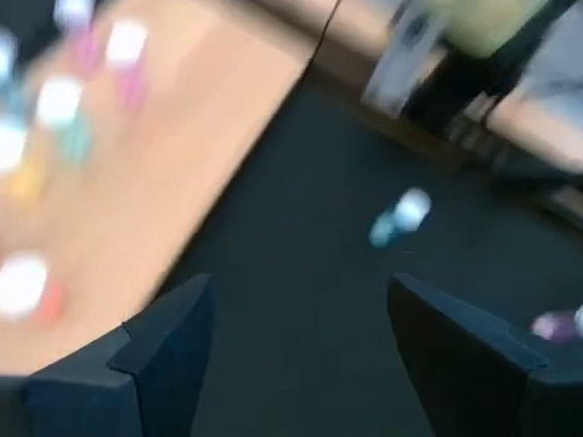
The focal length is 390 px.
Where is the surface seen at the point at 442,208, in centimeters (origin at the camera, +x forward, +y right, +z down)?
(47.1, 17.5, -1.2)

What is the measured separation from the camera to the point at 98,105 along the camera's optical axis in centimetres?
33.8

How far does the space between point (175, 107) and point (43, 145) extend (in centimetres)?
11.8

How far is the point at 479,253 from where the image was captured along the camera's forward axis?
0.462 m

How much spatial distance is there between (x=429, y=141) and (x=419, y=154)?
23 millimetres

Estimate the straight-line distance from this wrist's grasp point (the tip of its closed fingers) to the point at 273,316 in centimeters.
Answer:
26.2

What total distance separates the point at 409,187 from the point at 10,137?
39.2cm

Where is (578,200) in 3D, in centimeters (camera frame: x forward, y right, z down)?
(52.3, 36.4, -2.2)

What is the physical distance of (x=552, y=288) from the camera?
47.4 centimetres

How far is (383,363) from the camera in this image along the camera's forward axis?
37.6cm

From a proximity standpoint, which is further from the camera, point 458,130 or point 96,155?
point 458,130

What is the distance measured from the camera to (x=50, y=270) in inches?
10.86

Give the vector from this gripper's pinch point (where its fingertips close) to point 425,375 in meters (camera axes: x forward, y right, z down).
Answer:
(-0.024, 0.026, 0.014)

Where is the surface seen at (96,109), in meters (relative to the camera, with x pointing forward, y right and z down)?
(0.335, -0.173, -0.096)

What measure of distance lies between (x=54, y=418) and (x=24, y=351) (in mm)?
277

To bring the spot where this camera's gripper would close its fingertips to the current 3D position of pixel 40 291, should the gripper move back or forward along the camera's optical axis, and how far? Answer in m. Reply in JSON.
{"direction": "forward", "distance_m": 0.106}

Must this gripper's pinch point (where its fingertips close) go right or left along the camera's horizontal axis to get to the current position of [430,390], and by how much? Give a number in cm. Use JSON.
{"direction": "right", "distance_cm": 2.7}

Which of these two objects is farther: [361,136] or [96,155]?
[361,136]

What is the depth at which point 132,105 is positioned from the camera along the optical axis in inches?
13.71

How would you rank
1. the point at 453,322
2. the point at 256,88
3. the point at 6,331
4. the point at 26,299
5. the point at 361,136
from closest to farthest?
the point at 453,322
the point at 26,299
the point at 6,331
the point at 256,88
the point at 361,136

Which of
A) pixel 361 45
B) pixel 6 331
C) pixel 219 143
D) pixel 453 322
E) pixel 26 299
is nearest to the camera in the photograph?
pixel 453 322

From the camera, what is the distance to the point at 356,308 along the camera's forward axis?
0.390 meters

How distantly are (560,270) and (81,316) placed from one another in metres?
0.519

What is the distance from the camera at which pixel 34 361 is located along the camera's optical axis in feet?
0.825

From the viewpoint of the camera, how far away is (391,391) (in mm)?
368

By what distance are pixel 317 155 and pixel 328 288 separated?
0.492 ft

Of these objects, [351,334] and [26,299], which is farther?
[351,334]
